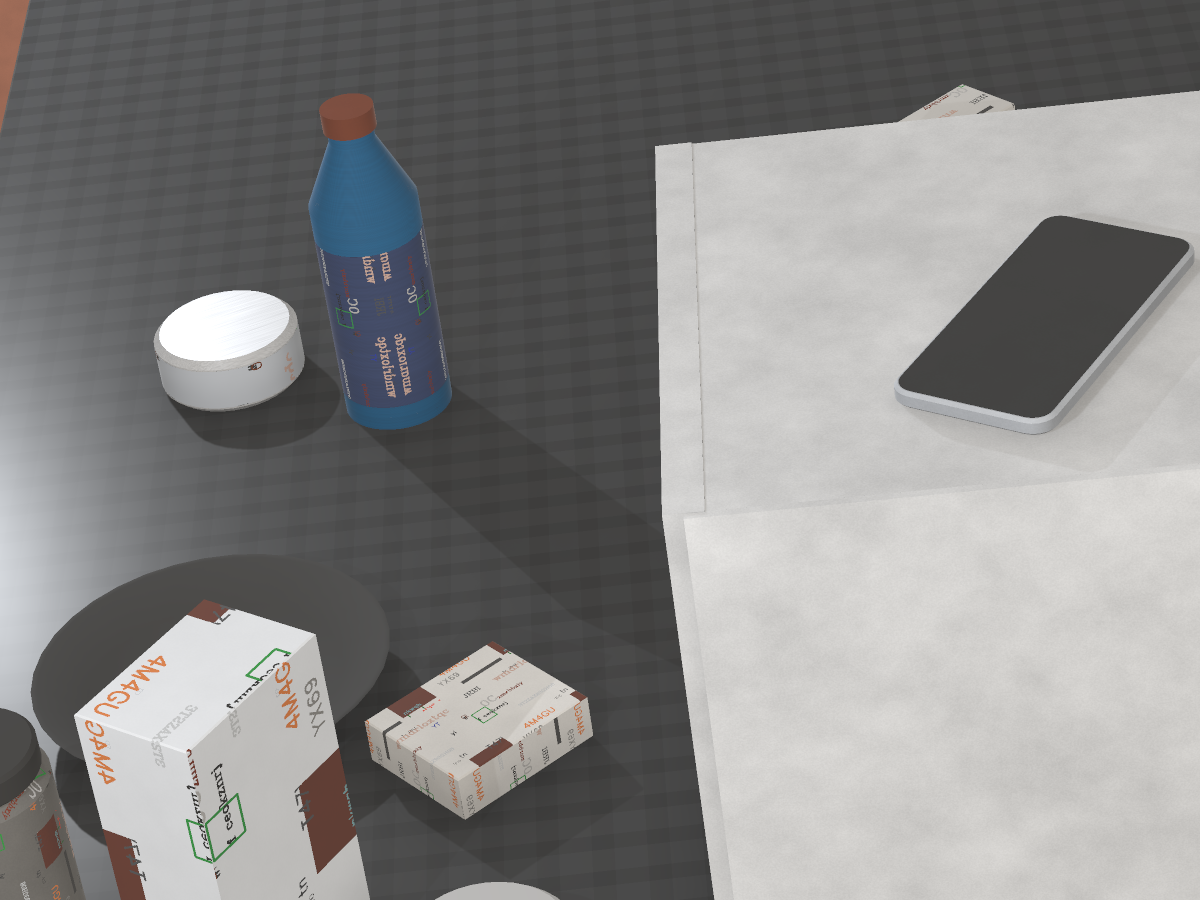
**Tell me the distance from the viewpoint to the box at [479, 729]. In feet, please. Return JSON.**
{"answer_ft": 5.9}

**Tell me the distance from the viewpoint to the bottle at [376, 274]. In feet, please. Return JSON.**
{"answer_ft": 6.7}

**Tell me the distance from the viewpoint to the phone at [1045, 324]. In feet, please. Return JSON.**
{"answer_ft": 5.1}

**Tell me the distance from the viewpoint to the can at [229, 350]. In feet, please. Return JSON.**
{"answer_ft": 7.0}

